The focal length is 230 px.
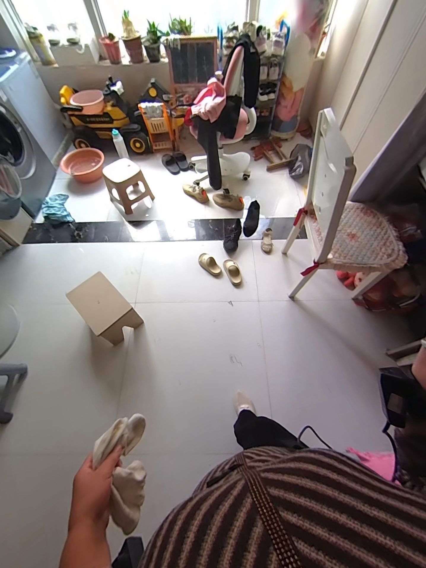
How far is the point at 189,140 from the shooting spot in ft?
7.202

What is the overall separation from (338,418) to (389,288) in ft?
2.632

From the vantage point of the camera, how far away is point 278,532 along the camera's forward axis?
19.4cm

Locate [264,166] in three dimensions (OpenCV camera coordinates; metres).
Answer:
(0.491, -1.117, 2.186)

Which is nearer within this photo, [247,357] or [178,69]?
[247,357]

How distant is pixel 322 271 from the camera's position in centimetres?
151.1

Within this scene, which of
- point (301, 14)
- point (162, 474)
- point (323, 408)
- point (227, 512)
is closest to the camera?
point (227, 512)

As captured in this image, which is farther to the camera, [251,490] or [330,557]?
[251,490]

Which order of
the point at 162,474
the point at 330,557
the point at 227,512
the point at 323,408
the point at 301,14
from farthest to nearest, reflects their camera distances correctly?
the point at 301,14 → the point at 323,408 → the point at 162,474 → the point at 227,512 → the point at 330,557

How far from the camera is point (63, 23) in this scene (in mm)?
1772

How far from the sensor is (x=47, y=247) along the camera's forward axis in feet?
5.375

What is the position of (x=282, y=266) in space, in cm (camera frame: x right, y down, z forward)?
(46.6, -11.7, 154.8)

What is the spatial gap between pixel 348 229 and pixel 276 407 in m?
1.127

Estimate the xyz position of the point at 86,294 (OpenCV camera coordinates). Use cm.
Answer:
(-66.7, 5.4, 121.4)

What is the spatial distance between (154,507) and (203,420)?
400 mm

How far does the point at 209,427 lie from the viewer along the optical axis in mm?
1184

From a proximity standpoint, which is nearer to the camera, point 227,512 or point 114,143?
point 227,512

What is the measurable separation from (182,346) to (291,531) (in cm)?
117.8

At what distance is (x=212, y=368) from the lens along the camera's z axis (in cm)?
128.6

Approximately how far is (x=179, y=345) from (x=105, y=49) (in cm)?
247.6

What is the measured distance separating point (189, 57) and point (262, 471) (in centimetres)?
243.0

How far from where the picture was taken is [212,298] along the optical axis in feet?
4.910

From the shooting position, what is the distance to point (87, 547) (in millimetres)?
320
